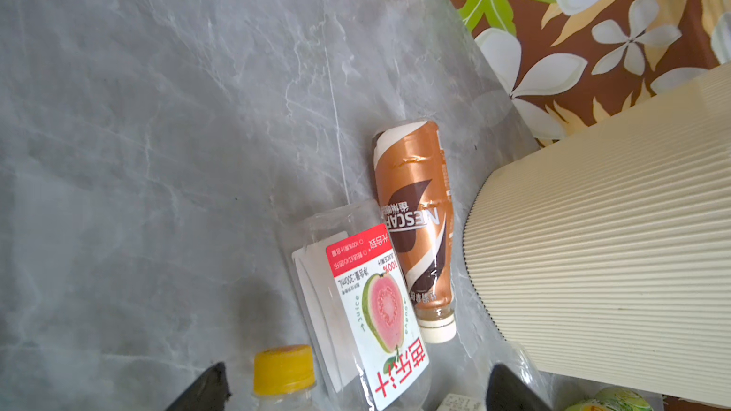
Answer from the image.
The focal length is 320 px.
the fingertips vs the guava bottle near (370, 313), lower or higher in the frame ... Lower.
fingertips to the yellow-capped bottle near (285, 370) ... 69mm.
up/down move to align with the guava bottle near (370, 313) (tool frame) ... Down: 48mm.
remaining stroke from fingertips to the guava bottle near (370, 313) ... 77mm.
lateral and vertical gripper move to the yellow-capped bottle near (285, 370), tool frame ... Left: 33mm / down: 46mm.
